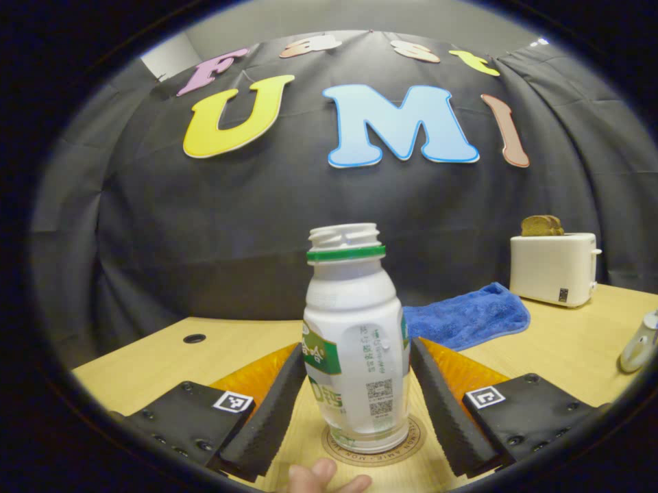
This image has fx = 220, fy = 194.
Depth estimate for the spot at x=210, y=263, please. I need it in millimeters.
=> 492
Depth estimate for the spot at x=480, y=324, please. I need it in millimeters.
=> 276
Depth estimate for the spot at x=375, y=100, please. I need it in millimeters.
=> 424
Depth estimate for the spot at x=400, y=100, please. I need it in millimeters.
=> 419
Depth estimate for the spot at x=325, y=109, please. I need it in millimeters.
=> 441
